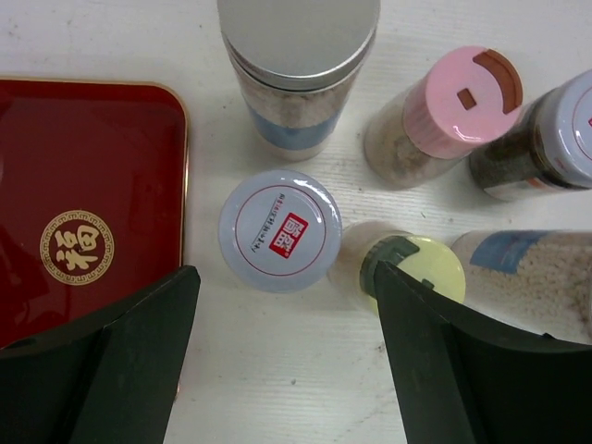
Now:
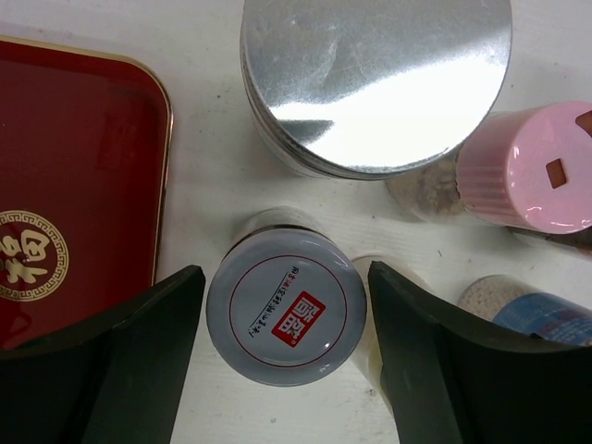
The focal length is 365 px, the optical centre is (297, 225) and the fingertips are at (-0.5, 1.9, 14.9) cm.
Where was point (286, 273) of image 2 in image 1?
[275, 199]
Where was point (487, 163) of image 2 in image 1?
[417, 103]
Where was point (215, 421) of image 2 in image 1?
[241, 385]
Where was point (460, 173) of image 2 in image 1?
[406, 123]
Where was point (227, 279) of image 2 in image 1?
[232, 209]
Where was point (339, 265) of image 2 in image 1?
[315, 190]
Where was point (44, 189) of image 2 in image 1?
[94, 191]
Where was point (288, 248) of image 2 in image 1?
[275, 180]
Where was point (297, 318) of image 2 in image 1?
[287, 234]
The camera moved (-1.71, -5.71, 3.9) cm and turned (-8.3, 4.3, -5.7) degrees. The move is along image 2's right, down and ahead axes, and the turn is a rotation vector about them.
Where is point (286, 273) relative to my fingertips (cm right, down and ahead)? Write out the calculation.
Same point in image 1: (275, 199)
Lens distortion: small
Corrected for the turn = (275, 199) rotated by (8.3, -4.3, 5.7) degrees = (252, 141)
Disparity in y = 141 - 273 = -132 px
Pixels from centre = 141 - 225 = -84 px
Depth = (focal length * move down - pixels from centre * move ahead) / disparity = (365 * (-5.71) - (-84) * 3.9) / (-132) = (-2084.15 - (-327.6)) / (-132) = -1756.55 / (-132) = 13.3 cm
Right of the camera = (x - centre x) * depth / focal length = (286 - 297) * 13.3 / 365 = -0.4 cm
Down from the camera = (y - centre y) * depth / focal length = (273 - 225) * 13.3 / 365 = 1.7 cm
Offset = (right, down, depth) - fingertips = (-0.4, 1.7, 13.3) - (-0.5, 1.9, 14.9) = (0.1, -0.2, -1.6) cm
If I closed now, would that point be between the fingertips? maybe
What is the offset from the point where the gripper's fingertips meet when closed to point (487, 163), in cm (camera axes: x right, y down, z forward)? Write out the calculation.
Same point in image 1: (417, 103)
Lens distortion: small
Corrected for the turn = (417, 103) rotated by (8.3, -4.3, 5.7) degrees = (408, 57)
Disparity in y = 57 - 163 = -106 px
Pixels from centre = 57 - 225 = -168 px
Depth = (focal length * move down - pixels from centre * move ahead) / disparity = (365 * (-5.71) - (-168) * 3.9) / (-106) = (-2084.15 - (-655.2)) / (-106) = -1428.95 / (-106) = 13.5 cm
Right of the camera = (x - centre x) * depth / focal length = (487 - 297) * 13.5 / 365 = 7.0 cm
Down from the camera = (y - centre y) * depth / focal length = (163 - 225) * 13.5 / 365 = -2.3 cm
Offset = (right, down, depth) - fingertips = (7.0, -2.3, 13.5) - (-0.5, 1.9, 14.9) = (7.5, -4.2, -1.4) cm
If I closed now, would that point be between the fingertips? no
